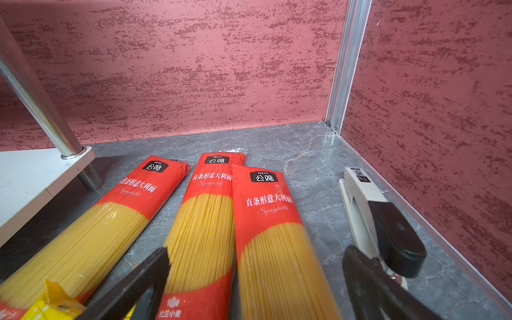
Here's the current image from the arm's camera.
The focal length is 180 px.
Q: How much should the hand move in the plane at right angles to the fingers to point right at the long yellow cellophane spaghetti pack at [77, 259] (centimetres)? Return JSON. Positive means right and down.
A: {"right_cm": -18.5, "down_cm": 9.1}
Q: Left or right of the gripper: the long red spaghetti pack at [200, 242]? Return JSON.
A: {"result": "left"}
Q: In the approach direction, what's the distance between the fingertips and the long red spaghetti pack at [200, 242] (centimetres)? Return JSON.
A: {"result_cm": 7.5}
